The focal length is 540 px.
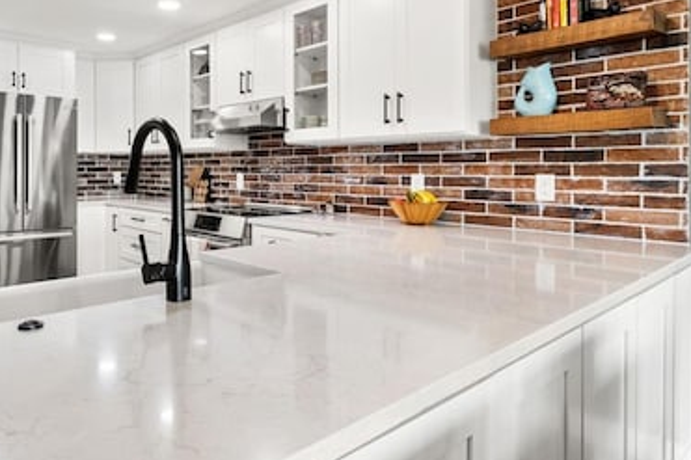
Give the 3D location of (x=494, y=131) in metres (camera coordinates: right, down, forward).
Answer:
(0.67, -0.47, 2.63)

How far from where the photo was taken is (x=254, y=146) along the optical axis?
13.5 feet

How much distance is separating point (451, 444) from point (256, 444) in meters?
0.43

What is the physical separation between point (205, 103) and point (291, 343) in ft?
11.7

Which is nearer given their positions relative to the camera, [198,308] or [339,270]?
[198,308]

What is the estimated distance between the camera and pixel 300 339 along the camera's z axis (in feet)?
3.17

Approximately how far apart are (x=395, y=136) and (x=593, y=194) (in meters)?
0.93

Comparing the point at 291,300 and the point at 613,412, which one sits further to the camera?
the point at 613,412

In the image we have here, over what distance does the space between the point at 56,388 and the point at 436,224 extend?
243cm

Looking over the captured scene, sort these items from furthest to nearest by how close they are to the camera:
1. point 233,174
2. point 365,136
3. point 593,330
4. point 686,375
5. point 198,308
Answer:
point 233,174, point 365,136, point 686,375, point 593,330, point 198,308

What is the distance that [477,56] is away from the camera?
2662 millimetres

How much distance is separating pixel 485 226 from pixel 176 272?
2026 millimetres

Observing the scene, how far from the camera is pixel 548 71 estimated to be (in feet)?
8.27

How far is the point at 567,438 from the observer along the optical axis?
1.36 meters

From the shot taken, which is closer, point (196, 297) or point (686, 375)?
point (196, 297)

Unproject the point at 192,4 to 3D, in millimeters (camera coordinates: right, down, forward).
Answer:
(-1039, -1534, 3424)

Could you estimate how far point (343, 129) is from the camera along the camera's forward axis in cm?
310

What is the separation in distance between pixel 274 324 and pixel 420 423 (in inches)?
12.7

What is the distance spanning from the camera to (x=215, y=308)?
112 centimetres

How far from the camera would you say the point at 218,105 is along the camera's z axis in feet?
12.8

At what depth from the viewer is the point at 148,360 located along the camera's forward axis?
820mm

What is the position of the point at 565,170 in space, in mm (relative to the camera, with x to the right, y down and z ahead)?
(959, -279, 2614)

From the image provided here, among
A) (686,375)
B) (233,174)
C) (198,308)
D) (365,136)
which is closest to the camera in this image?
(198,308)
